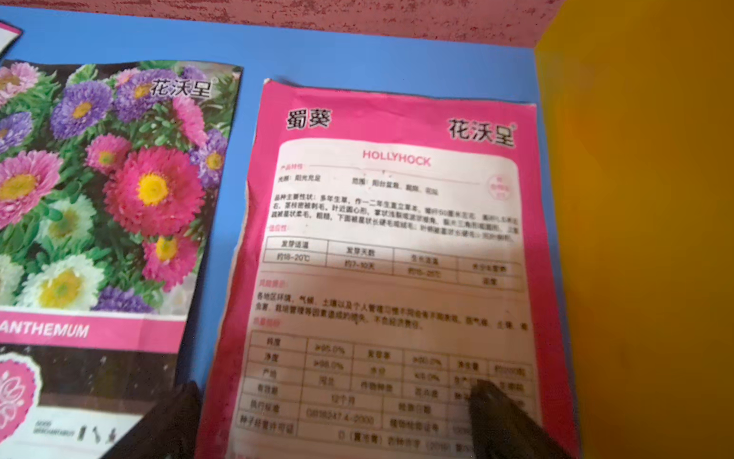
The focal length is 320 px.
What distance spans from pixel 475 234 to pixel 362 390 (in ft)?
0.201

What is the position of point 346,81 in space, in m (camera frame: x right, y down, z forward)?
(-0.010, -0.061, 0.139)

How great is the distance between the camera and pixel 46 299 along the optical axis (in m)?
0.098

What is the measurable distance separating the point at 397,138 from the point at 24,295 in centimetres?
14.3

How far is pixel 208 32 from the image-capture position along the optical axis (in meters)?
0.144

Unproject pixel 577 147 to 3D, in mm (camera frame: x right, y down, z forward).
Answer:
(70, -26, 118)

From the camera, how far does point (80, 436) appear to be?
8.7 centimetres

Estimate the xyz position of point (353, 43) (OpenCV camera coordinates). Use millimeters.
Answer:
(-7, -81, 147)

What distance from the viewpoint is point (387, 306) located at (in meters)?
0.106

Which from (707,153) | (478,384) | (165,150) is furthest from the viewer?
(165,150)

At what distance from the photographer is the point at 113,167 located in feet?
0.377

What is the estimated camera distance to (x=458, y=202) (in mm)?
121

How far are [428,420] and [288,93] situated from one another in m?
0.123

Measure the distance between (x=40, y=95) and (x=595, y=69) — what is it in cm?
22.0

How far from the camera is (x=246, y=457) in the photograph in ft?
0.289

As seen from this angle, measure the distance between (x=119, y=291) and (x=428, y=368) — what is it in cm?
10.5

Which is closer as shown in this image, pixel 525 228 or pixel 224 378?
pixel 224 378

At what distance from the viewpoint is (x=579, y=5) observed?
125 mm

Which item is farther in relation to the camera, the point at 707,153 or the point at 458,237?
the point at 458,237

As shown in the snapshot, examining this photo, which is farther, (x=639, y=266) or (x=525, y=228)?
(x=525, y=228)

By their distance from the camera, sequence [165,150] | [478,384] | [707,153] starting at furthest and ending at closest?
[165,150], [478,384], [707,153]

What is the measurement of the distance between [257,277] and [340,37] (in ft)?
0.363

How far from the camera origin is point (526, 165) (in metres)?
0.130
